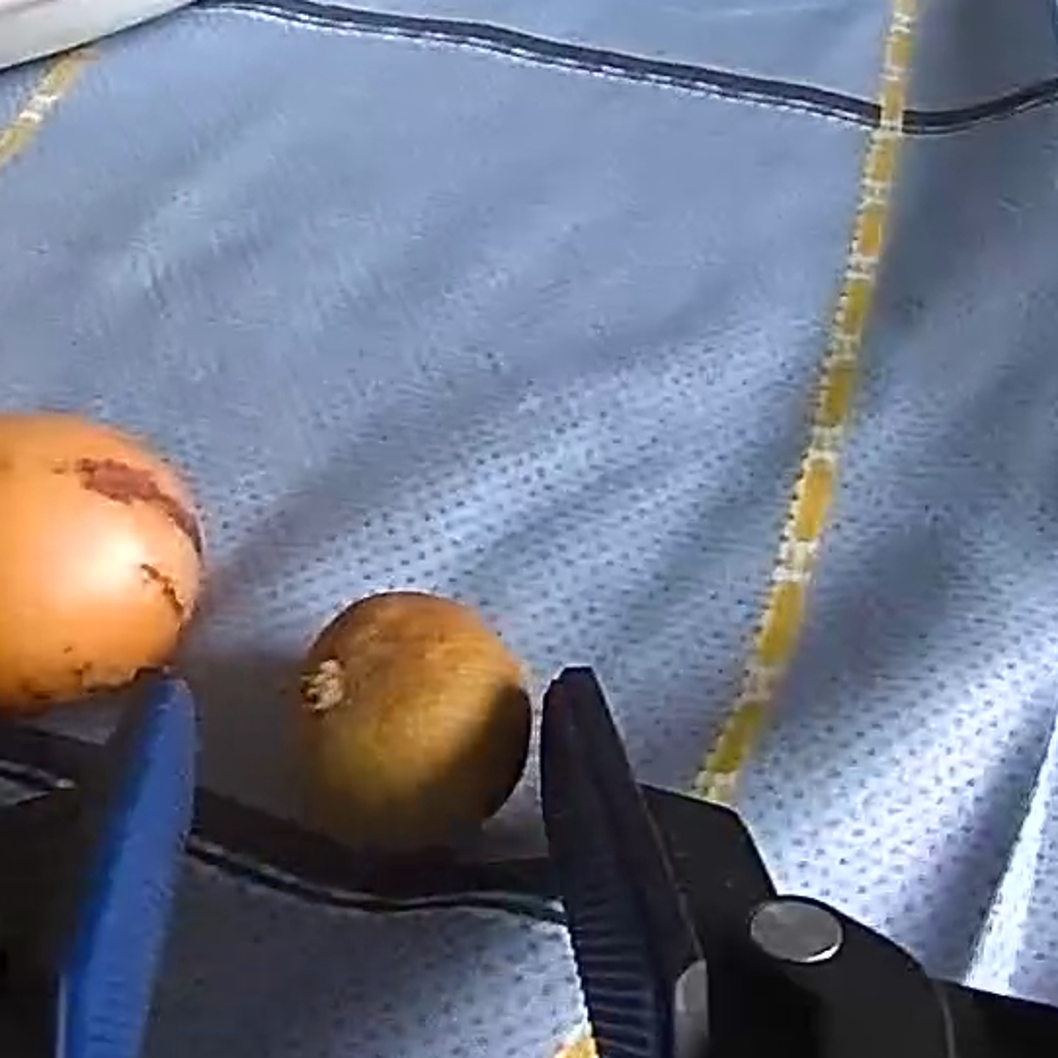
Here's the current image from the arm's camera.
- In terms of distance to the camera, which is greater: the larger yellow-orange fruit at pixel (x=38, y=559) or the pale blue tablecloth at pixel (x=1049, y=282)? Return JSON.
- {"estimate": "pale blue tablecloth"}
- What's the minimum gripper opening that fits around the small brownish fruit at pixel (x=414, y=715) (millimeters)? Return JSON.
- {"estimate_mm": 24}
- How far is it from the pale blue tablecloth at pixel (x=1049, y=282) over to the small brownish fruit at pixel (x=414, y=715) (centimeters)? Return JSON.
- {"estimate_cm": 12.6}
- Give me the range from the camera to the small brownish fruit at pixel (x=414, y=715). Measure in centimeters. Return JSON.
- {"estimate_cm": 11.8}
